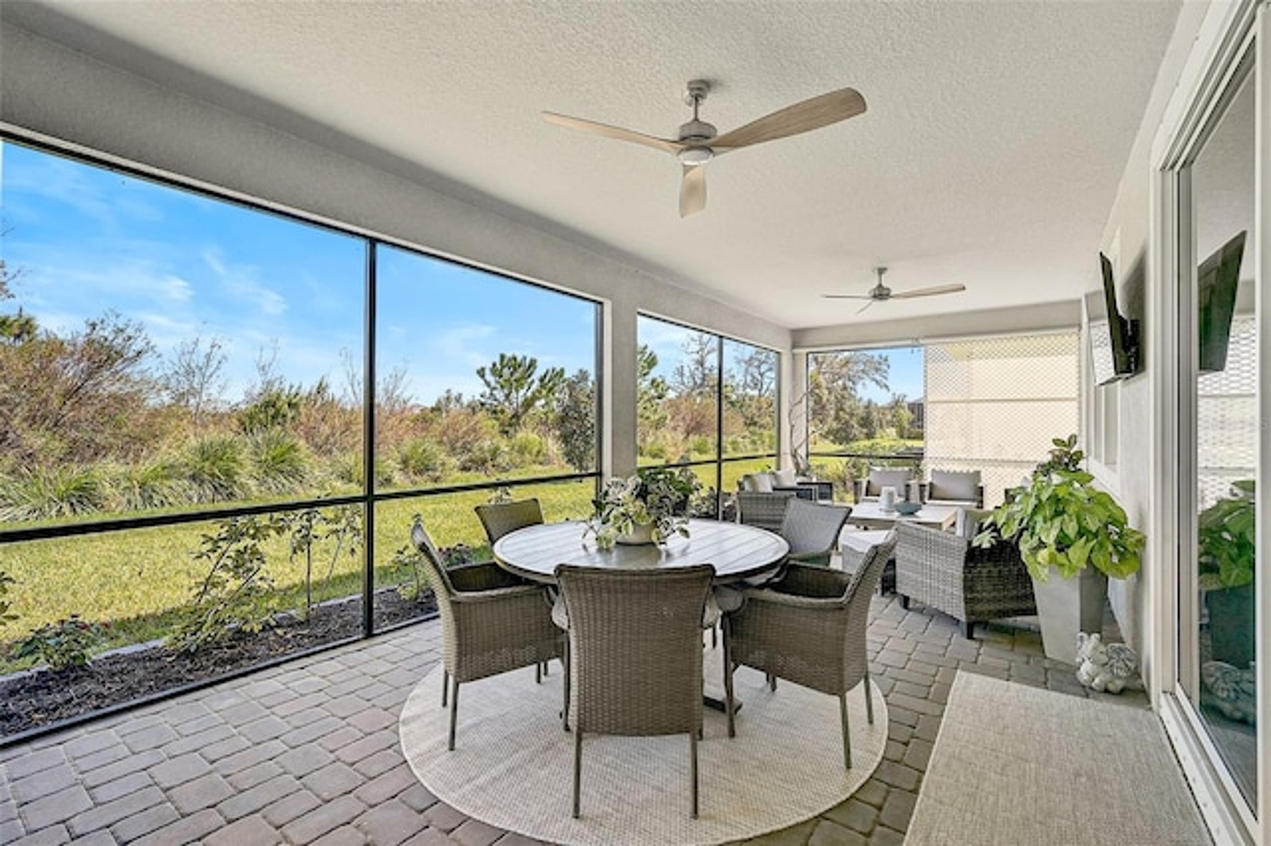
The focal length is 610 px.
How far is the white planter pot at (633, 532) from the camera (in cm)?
307.0
